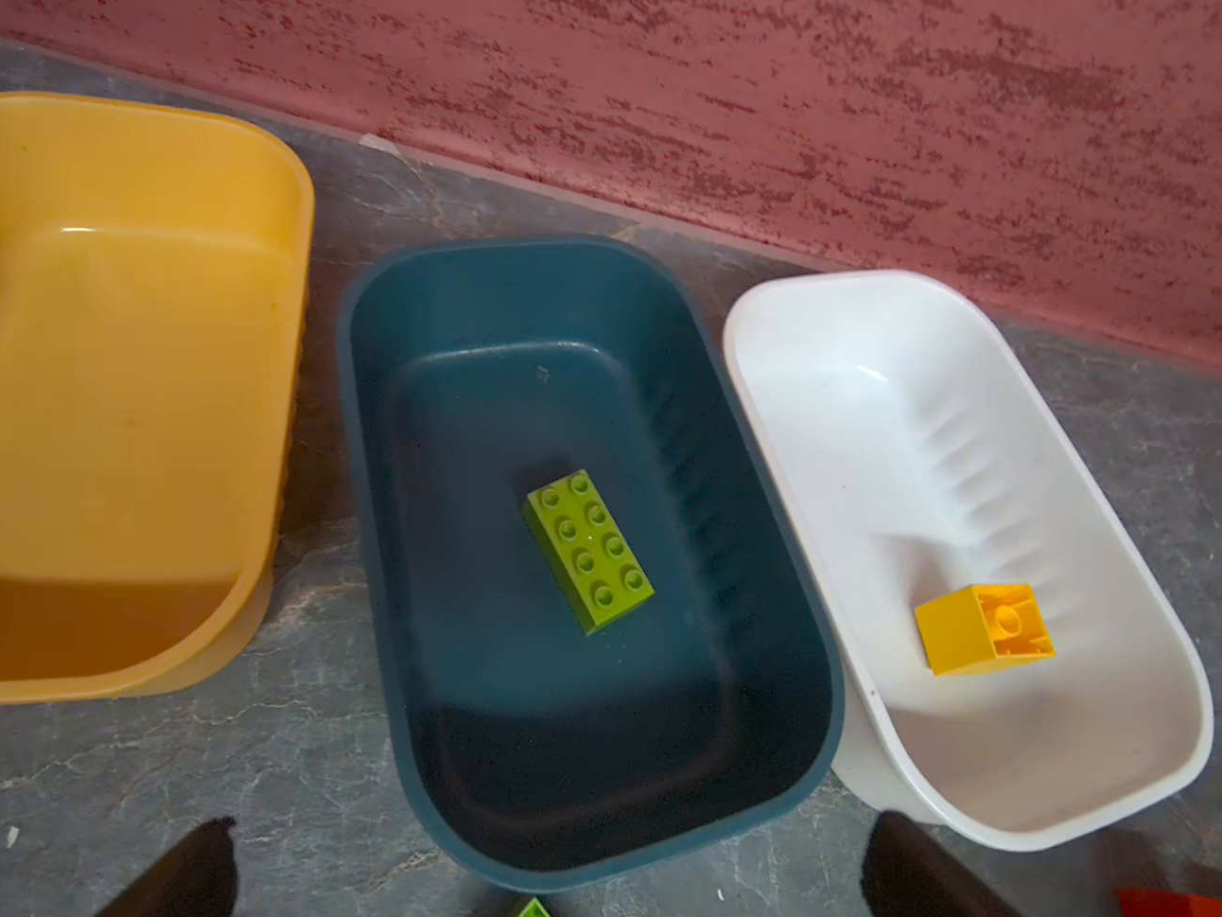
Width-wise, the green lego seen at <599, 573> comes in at 3.4 centimetres.
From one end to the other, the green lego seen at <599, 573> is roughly 6.3 centimetres.
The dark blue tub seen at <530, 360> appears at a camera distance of 34.6 centimetres.
